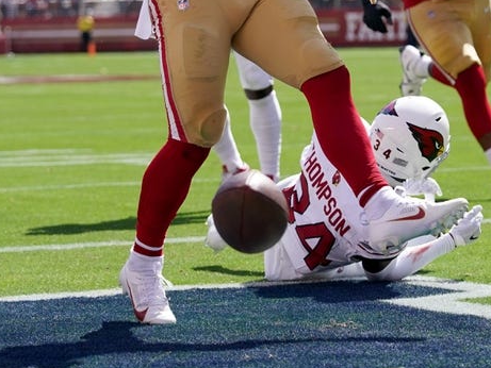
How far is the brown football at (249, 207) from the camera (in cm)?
1093.7
